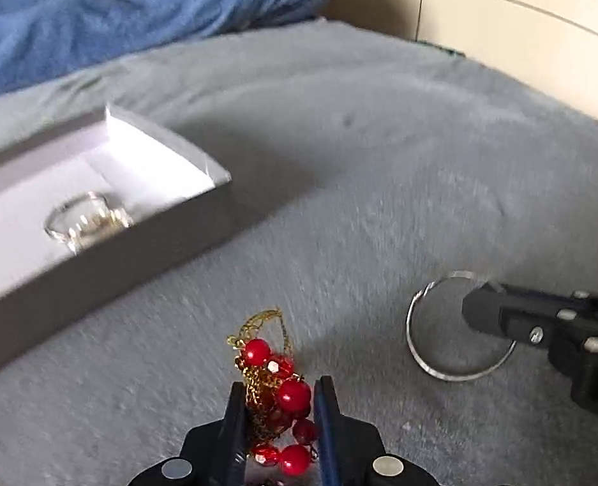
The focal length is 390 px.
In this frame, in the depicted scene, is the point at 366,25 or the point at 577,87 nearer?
the point at 577,87

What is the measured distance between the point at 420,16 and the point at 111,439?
5.208ft

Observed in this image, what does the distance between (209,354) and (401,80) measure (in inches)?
18.90

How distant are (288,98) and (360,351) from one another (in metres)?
0.332

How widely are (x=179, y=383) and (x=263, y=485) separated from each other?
0.178ft

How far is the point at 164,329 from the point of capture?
0.165 m

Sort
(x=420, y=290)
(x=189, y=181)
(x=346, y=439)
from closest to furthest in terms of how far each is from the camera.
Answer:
1. (x=346, y=439)
2. (x=420, y=290)
3. (x=189, y=181)

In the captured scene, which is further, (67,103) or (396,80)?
(396,80)

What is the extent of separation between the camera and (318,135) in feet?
1.090

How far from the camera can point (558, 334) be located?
0.361 ft

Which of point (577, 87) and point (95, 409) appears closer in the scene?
point (95, 409)

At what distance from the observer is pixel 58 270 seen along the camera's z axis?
143mm

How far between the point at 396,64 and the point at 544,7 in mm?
784

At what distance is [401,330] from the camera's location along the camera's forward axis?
0.170m

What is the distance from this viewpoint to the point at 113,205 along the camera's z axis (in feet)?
0.779

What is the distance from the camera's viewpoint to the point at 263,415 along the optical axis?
9.7 centimetres

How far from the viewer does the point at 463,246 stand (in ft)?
0.727

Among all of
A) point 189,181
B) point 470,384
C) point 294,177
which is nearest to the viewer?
point 470,384

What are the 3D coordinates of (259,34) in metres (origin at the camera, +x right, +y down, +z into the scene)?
(-0.082, -0.469, 0.790)

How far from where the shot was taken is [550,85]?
0.972 meters

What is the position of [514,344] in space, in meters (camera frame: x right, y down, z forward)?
(0.104, 0.045, 0.163)

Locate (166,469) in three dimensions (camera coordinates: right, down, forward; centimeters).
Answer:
(-2.7, 4.5, 6.6)

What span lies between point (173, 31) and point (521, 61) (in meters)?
1.023
